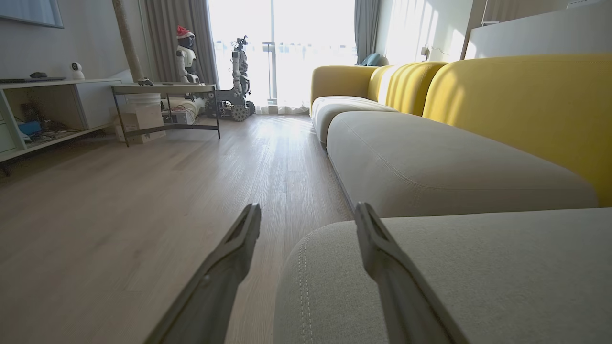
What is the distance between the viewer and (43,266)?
29.12 inches

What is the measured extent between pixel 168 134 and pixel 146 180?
1259 mm

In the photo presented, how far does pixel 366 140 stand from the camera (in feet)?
2.943

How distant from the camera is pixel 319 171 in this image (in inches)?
60.59

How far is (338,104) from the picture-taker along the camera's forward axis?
5.870 ft

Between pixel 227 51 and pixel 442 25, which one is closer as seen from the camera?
pixel 442 25

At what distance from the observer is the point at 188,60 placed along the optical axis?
2852 millimetres

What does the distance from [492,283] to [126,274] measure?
91.2 centimetres

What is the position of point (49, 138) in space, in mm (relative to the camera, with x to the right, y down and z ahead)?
(-1699, -225, 1525)

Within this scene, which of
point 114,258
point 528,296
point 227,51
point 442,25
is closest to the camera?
point 528,296

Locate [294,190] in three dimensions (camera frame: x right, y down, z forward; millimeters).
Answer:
(-54, 102, 1279)

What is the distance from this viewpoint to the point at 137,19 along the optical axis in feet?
9.340

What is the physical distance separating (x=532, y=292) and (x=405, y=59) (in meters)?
2.792

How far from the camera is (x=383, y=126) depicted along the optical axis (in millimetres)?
1021

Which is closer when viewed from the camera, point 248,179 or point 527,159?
point 527,159

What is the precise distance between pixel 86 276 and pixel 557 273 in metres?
1.074

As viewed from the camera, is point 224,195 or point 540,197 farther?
point 224,195

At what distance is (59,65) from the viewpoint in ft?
6.131

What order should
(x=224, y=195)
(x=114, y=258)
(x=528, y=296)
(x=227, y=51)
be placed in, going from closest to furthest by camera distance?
(x=528, y=296) → (x=114, y=258) → (x=224, y=195) → (x=227, y=51)

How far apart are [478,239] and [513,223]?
89 mm

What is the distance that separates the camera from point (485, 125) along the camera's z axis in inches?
39.62

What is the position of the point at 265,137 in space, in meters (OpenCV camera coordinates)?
(-0.387, -0.336, 2.360)

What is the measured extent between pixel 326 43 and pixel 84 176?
3.336m
